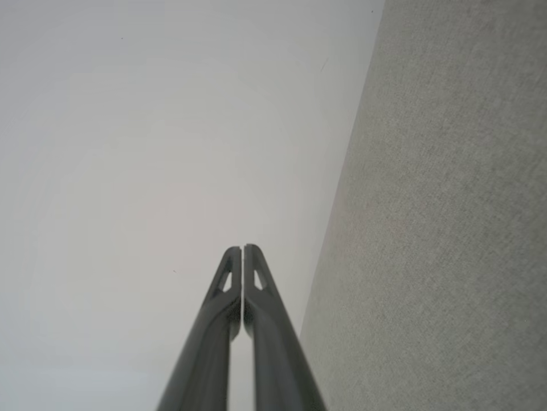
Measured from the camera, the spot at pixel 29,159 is 43.8 centimeters away.
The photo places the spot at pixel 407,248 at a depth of 24.1 centimeters.
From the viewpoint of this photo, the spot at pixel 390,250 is 26.5 centimeters away.
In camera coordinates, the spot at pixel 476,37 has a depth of 17.9 centimeters.
